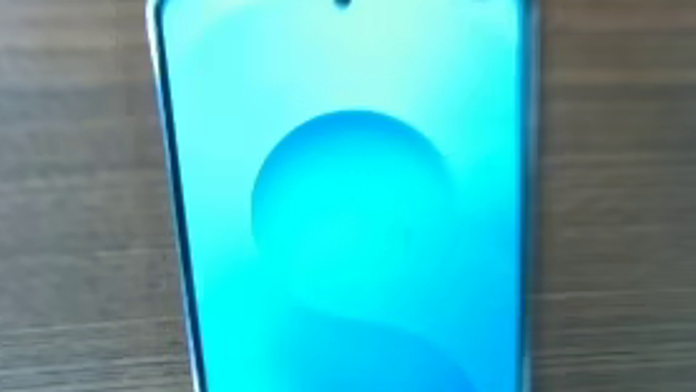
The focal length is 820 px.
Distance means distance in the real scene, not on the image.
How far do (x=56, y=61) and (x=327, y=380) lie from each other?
8.2cm

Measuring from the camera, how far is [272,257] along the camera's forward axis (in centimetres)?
16.3

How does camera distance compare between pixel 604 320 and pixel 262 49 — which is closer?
pixel 262 49

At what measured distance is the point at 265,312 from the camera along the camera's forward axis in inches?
6.50

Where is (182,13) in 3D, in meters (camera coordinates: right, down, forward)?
(-0.029, -0.032, 0.153)

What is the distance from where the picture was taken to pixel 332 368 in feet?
0.550

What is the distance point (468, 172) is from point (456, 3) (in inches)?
1.24

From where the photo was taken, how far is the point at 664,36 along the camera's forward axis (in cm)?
16.5

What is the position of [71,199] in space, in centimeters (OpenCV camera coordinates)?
(-5.5, 0.1, 16.8)

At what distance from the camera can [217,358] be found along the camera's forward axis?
6.60 inches

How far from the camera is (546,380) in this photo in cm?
18.0

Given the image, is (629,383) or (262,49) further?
(629,383)

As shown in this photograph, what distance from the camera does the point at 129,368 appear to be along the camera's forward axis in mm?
176

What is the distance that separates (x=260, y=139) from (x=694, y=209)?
9.4cm

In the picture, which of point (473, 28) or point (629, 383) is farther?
point (629, 383)

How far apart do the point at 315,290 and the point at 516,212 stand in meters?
0.043

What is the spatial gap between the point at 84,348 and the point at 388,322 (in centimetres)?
6.5

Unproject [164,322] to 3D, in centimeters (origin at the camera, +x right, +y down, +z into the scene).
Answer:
(-3.9, 2.7, 17.4)

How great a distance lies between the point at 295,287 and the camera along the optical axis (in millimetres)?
164

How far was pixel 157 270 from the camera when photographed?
171 millimetres

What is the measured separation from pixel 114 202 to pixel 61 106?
2.1 cm
